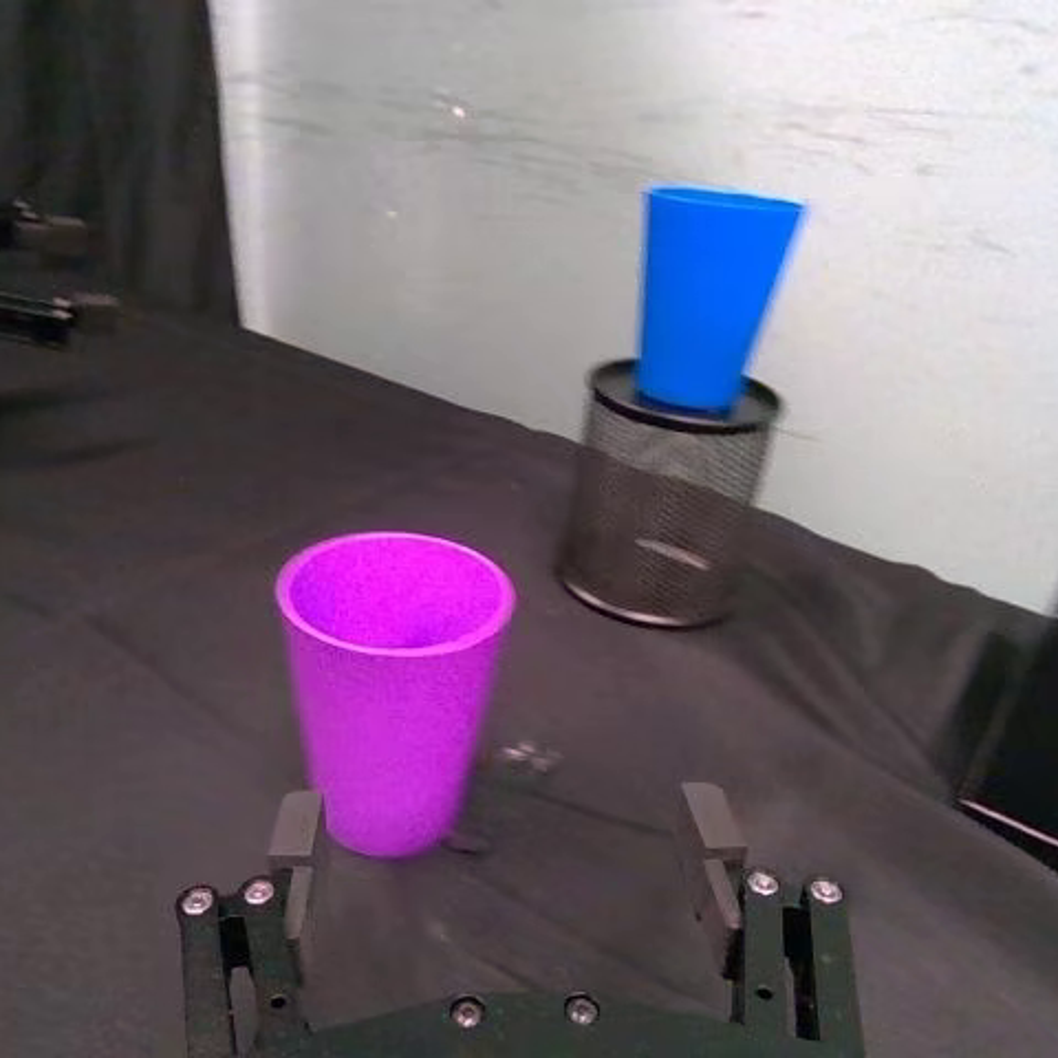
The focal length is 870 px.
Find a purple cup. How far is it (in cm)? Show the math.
Location: (393, 616)
Endpoints: (384, 533), (439, 841)
Span in pixels = √((439 − 384)² + (841 − 533)²) = 313 px
Physical span ≈ 9.4 cm
Depth = focal length × physical span / span in pixels = 870 × 9.4 / 313 = 26.1 cm
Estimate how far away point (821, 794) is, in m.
0.296
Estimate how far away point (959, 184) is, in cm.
63.4
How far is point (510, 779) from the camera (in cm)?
29.3
